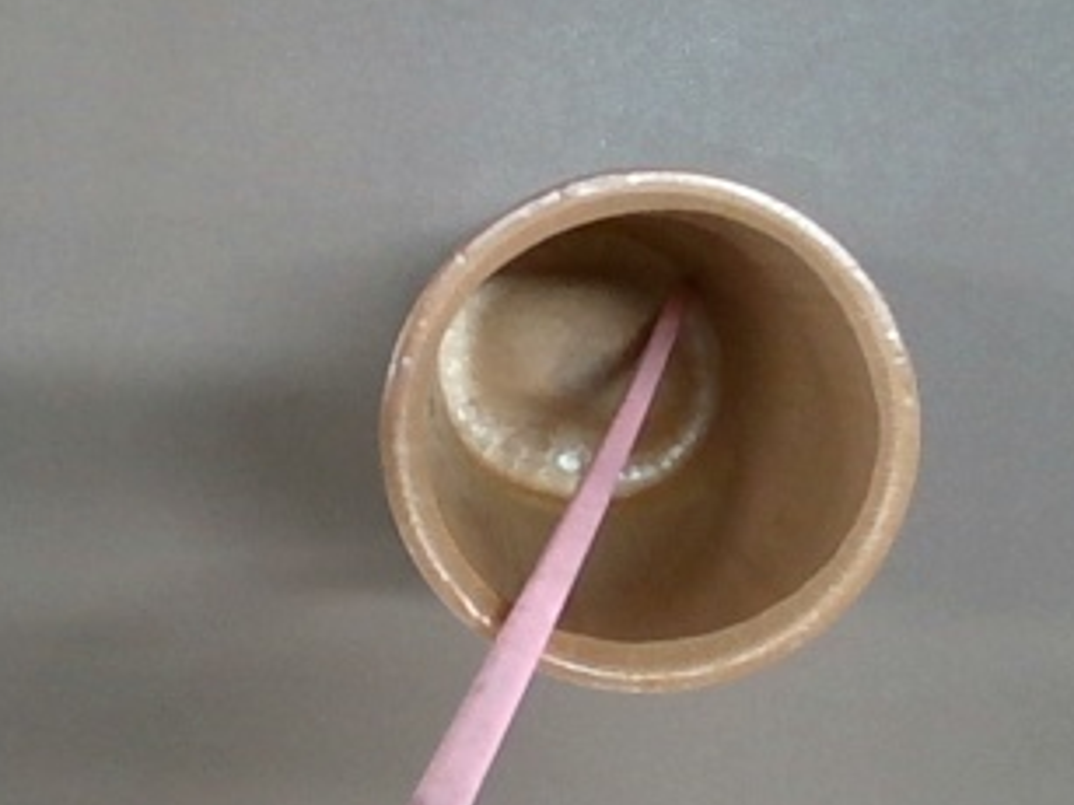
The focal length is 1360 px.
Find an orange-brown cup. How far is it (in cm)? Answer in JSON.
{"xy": [771, 474], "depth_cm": 25.9}
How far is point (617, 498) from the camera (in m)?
0.31
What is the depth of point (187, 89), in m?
0.32
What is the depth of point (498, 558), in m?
0.23
